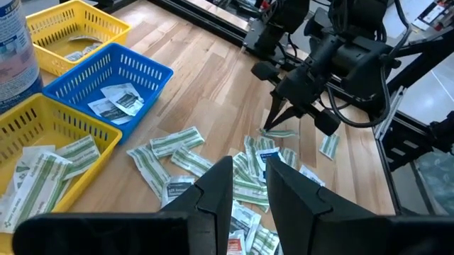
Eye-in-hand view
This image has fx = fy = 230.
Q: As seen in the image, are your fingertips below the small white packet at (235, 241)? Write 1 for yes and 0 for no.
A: 0.
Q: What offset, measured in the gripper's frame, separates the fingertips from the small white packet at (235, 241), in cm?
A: Left: 0.1 centimetres, down: 18.7 centimetres, forward: 13.6 centimetres.
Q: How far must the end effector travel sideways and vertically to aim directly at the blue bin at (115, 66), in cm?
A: Left: 20.8 centimetres, up: 2.2 centimetres.
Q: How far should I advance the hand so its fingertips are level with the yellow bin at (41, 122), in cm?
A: 17.7 centimetres.
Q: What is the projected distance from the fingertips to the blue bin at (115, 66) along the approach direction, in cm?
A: 31.4 centimetres.
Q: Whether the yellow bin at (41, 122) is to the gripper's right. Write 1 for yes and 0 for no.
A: 0
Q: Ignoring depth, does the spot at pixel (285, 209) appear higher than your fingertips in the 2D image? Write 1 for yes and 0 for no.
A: 0.
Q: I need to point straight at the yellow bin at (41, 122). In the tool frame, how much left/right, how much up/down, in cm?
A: Left: 24.9 centimetres, down: 3.6 centimetres.
